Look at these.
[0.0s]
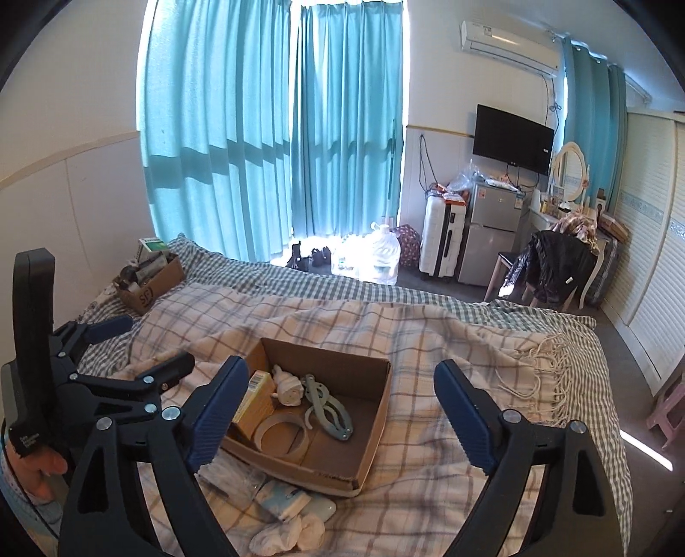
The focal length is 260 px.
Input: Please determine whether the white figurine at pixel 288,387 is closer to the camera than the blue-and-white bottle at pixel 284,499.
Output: no
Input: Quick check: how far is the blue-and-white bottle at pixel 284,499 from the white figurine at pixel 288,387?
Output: approximately 18.1 centimetres
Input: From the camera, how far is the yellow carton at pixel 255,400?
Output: approximately 35.3 centimetres
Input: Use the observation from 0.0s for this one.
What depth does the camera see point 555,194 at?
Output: approximately 154.9 centimetres
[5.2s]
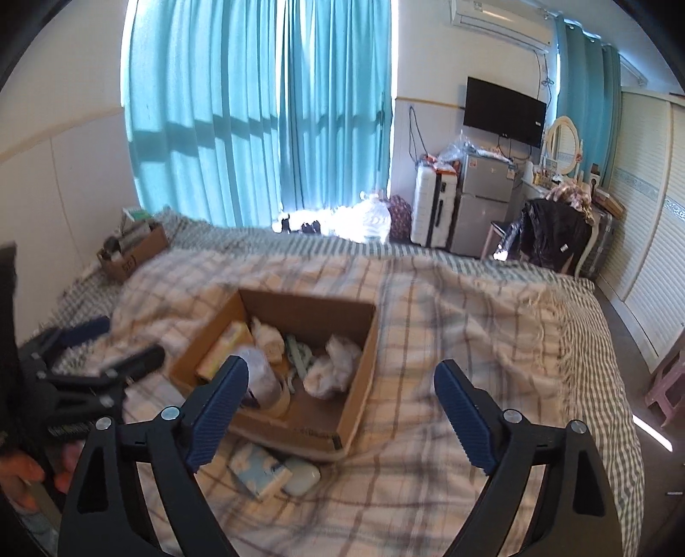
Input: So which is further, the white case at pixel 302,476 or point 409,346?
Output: point 409,346
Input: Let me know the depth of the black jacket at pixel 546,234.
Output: approximately 96.6 centimetres
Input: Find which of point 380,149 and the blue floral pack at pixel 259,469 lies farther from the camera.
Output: point 380,149
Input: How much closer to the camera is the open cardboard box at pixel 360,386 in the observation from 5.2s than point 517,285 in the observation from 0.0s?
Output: 85.2 centimetres
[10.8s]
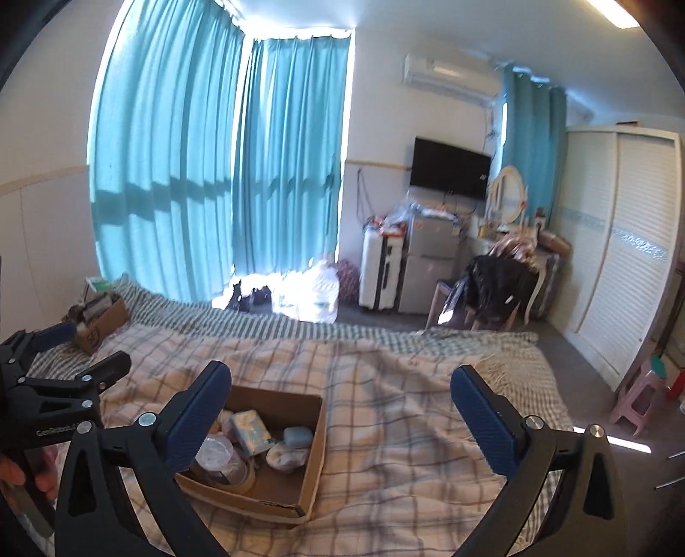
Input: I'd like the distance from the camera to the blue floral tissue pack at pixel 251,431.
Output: approximately 35.4 centimetres
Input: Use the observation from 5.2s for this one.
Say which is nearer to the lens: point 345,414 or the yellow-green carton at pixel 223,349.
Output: point 345,414
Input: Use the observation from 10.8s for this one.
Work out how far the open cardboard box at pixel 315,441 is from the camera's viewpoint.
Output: approximately 30.0 centimetres
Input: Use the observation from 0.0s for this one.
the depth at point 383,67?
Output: approximately 160.9 centimetres
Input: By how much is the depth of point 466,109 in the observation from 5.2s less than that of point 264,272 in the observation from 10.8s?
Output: 95.1 centimetres
